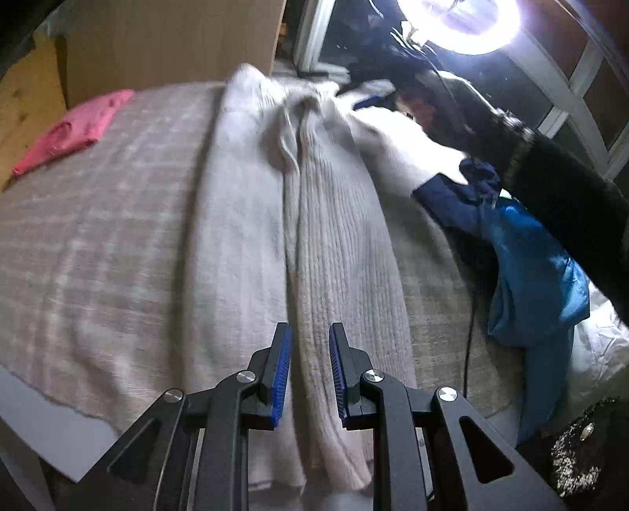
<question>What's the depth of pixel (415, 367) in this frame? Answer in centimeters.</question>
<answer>It's 17.1 cm away.</answer>
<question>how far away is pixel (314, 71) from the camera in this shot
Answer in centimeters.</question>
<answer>About 44.5 cm from the camera.</answer>
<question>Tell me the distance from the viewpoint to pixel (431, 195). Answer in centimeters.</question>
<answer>Pixel (431, 195) sits about 27.7 cm away.</answer>
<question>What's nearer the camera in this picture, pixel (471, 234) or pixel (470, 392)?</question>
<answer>The closer one is pixel (470, 392).</answer>
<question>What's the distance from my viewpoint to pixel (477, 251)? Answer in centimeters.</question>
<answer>Roughly 24.2 cm from the viewpoint.</answer>
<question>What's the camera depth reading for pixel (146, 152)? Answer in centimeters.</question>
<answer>Estimated at 23.6 cm.</answer>
